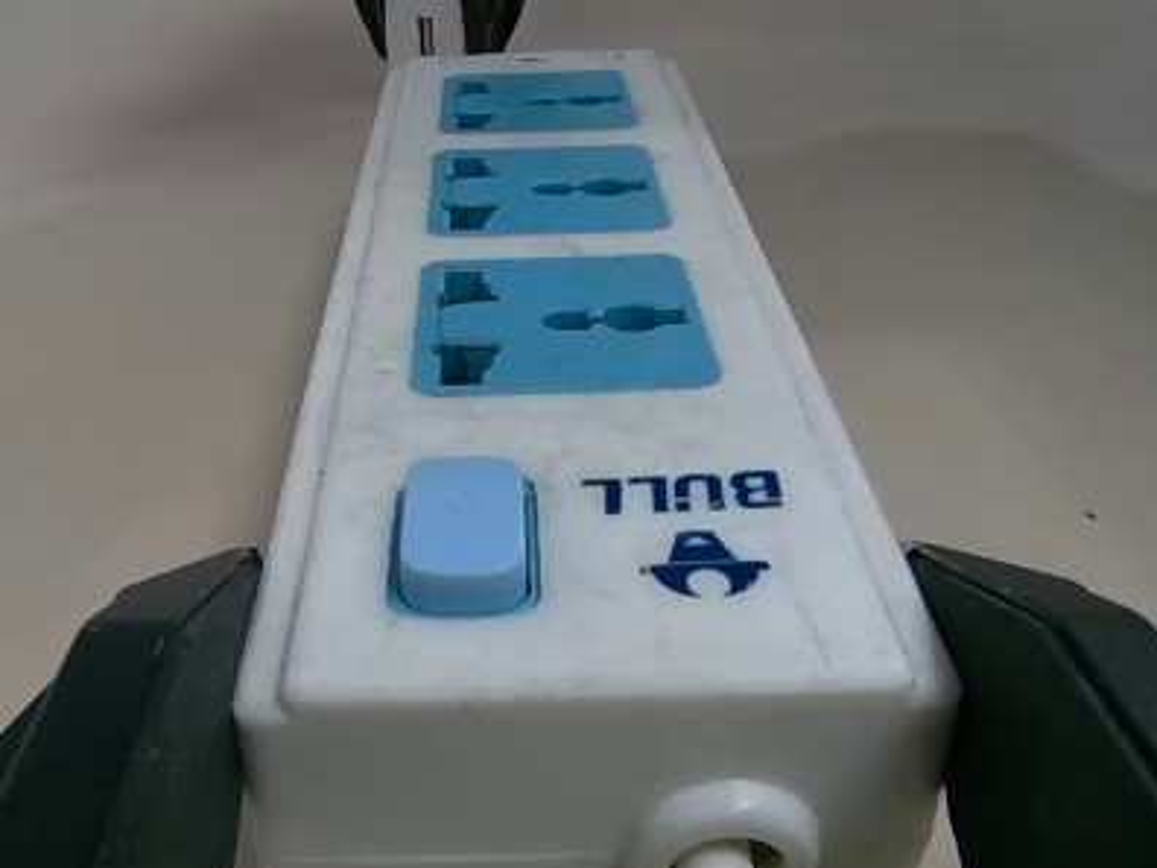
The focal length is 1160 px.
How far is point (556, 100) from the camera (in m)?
0.20
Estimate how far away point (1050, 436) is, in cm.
15.9
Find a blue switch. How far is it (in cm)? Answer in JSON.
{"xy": [463, 527], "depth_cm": 9.6}
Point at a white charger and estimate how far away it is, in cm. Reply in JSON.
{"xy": [594, 623], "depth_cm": 9.1}
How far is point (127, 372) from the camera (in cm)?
19.1
